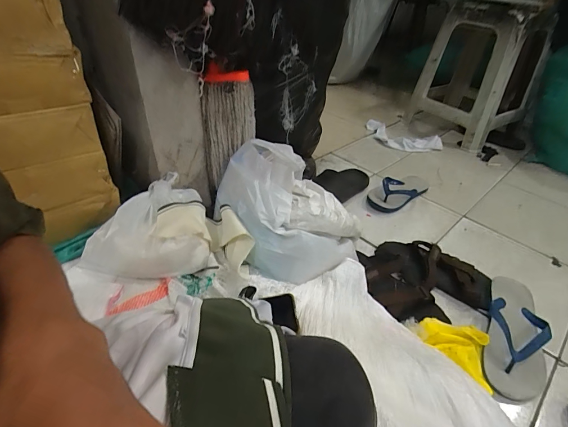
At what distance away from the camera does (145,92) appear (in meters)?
0.58

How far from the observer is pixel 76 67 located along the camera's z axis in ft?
1.68

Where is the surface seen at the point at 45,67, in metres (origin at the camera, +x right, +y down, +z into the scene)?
(-0.354, -0.216, 0.487)

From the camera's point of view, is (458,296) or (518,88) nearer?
(458,296)

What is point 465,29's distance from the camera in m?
1.18

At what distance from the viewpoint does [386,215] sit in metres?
0.90

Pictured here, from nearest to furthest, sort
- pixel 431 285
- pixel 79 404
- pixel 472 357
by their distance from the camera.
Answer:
pixel 79 404 → pixel 472 357 → pixel 431 285

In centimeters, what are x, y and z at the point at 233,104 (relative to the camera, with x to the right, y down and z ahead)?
(-10.5, -22.5, 67.8)

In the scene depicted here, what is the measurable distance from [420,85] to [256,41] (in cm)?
104.5

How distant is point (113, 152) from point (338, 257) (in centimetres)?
46.9

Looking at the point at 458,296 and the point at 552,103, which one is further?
the point at 552,103

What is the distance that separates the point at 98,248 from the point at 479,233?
894 mm

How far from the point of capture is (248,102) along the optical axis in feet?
2.25

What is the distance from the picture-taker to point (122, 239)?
0.56m

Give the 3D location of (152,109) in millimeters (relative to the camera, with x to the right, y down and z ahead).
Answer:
(-244, -192, 607)

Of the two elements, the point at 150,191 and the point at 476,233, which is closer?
the point at 150,191

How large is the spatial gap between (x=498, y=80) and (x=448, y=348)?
101.0 cm

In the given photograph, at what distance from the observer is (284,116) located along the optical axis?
0.78m

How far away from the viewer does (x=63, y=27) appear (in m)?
0.48

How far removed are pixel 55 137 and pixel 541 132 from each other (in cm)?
148.8

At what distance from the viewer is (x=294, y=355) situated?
0.924 ft

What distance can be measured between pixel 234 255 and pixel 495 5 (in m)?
1.13

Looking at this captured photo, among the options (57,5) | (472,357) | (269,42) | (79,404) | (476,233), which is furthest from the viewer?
(476,233)
